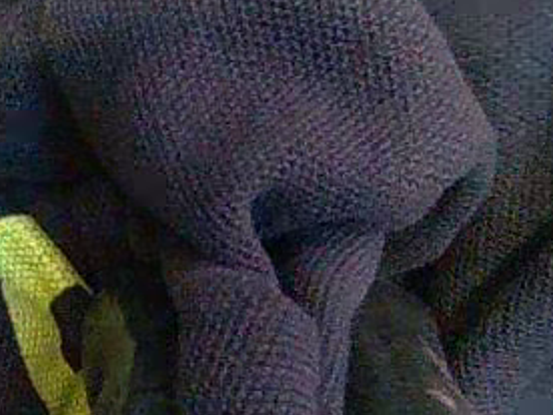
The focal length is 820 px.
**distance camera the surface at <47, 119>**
8.2 centimeters or so.

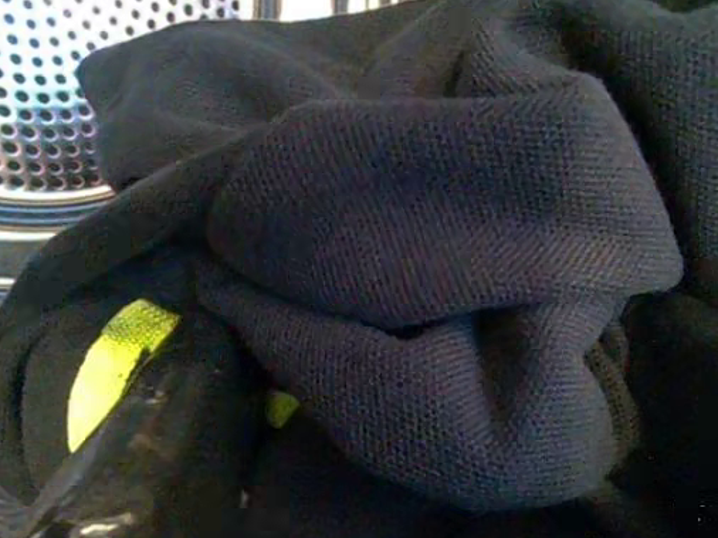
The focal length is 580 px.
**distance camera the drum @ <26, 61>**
43.7 centimeters or so.

